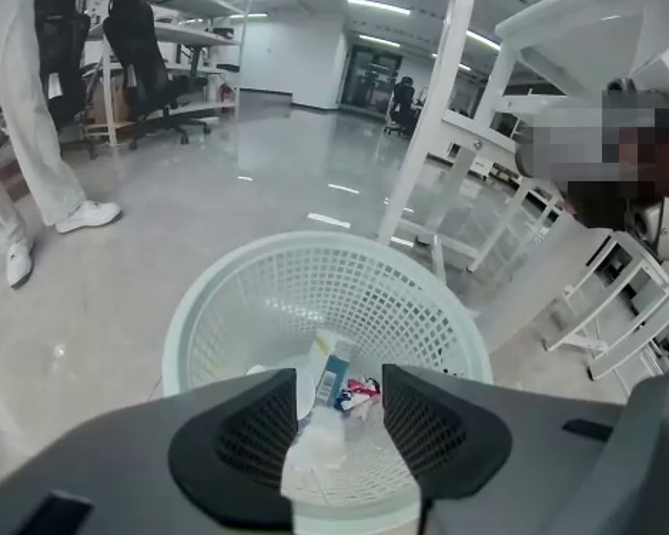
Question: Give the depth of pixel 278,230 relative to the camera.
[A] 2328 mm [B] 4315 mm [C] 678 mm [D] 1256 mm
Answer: [C]

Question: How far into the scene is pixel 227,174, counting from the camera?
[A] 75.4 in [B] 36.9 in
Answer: [B]

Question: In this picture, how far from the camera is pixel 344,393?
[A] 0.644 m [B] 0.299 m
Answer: [B]

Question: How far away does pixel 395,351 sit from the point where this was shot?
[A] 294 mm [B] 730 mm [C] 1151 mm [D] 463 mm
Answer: [A]

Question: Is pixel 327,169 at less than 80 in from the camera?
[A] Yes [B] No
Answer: [A]

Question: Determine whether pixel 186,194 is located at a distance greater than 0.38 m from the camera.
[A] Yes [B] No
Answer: [A]

